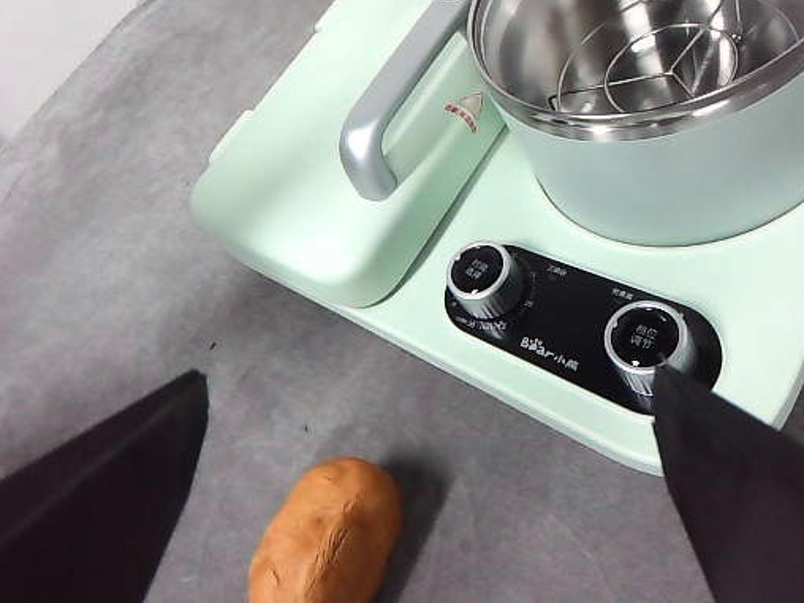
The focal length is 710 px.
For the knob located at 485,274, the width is 33 mm.
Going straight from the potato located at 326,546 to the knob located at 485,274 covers 142 mm.
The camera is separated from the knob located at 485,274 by 334 mm.
